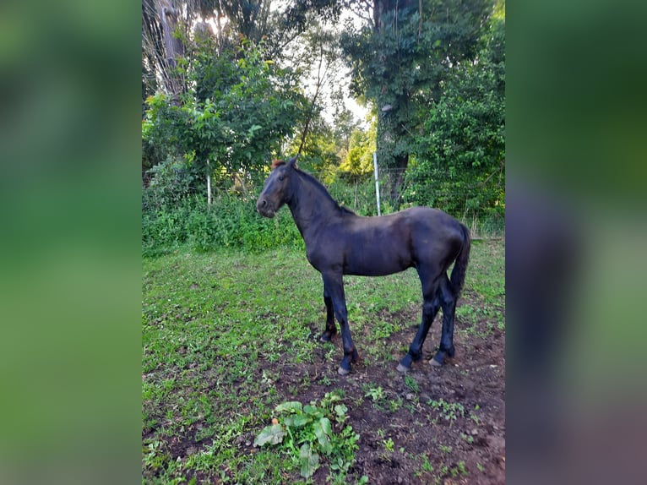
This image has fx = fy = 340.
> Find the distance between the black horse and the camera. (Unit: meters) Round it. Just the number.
2.2
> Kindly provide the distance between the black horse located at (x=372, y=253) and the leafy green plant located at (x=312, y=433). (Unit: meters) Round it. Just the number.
1.1
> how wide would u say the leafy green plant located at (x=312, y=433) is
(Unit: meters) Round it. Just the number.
0.4
